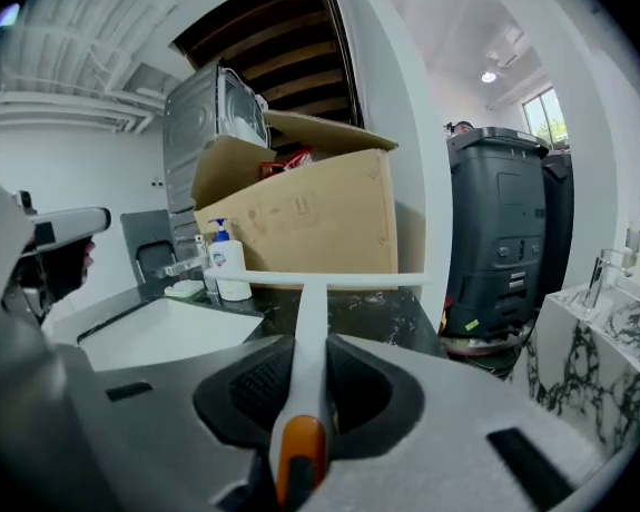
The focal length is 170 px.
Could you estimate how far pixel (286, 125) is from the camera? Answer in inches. Maybe 11.3 in.
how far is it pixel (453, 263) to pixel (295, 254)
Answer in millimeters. Roughly 694 mm in a straight line.
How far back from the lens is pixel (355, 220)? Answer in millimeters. I'd estimate 309 mm.
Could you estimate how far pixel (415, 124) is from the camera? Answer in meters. 0.401 m or so.
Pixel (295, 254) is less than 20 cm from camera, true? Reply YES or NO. NO.
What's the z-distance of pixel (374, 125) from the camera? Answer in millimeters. The camera is 1095 mm from pixel (374, 125).
